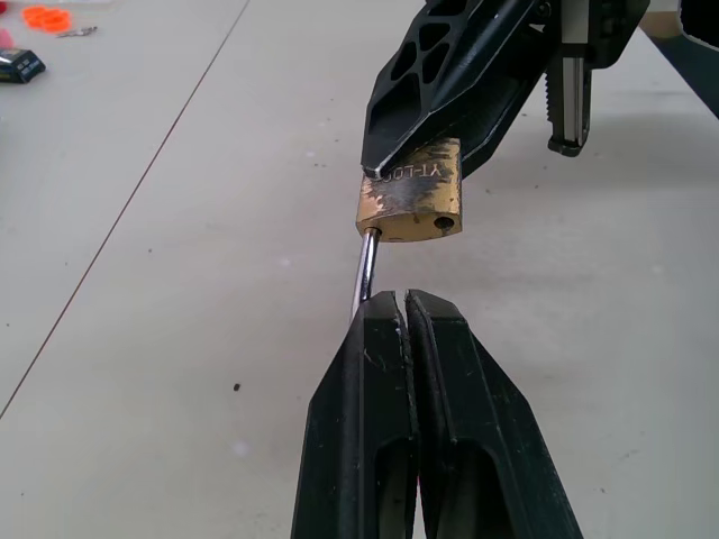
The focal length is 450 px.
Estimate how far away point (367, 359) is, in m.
0.07
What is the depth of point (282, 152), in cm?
28.2
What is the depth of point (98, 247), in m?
0.23
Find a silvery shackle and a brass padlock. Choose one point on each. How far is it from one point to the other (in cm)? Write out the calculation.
Silvery shackle: pixel (362, 270), depth: about 10.8 cm
Brass padlock: pixel (412, 202), depth: about 9.8 cm
Offset across the image: about 1.9 cm
Depth offset = 10.8 - 9.8 = 1.0 cm
Straight-line distance = sqrt(offset across the image^2 + depth offset^2) = sqrt(1.9^2 + 1.0^2) = 2.1 cm
